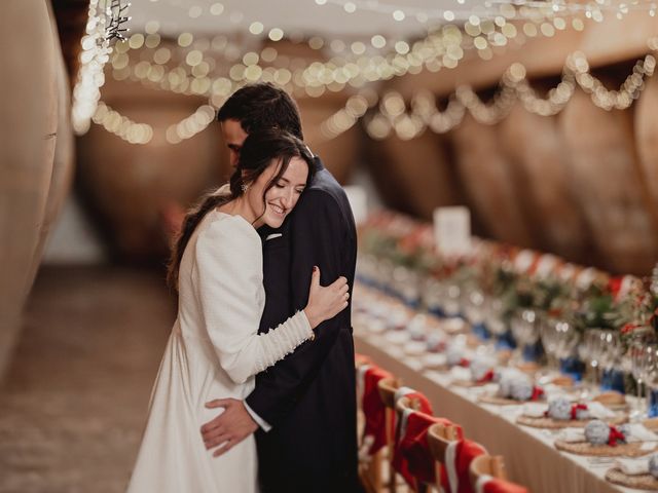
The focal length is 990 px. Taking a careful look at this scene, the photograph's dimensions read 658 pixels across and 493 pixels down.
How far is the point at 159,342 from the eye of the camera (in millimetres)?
9266

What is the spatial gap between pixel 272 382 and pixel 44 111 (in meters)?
0.96

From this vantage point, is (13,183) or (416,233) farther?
(416,233)

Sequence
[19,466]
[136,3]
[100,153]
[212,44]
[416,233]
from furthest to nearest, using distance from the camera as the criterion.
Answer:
[100,153] > [212,44] > [416,233] > [136,3] > [19,466]

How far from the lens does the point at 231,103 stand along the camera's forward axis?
9.66 ft

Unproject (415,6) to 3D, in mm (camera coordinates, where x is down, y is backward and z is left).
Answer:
(-1610, -6621, -583)

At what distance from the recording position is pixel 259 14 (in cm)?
946

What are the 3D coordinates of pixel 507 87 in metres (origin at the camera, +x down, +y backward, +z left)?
(-1.56, -9.73, -1.76)

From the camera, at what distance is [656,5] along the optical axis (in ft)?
14.3

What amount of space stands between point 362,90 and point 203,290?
1140 cm

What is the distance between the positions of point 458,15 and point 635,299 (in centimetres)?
205

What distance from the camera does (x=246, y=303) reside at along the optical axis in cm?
266

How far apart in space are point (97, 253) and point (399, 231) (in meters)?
7.36

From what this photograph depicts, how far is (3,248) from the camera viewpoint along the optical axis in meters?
2.30

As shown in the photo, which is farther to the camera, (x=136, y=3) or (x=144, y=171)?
(x=144, y=171)

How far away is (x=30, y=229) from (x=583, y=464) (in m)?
1.76

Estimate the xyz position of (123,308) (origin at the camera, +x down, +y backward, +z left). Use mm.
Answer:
(716, -11359, 2360)

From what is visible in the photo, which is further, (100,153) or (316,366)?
(100,153)

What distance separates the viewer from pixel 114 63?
11805mm

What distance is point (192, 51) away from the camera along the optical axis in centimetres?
1193

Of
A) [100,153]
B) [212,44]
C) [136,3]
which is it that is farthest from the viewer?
[100,153]

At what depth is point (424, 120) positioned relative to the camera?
12.2 meters

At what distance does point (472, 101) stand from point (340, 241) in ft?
26.6
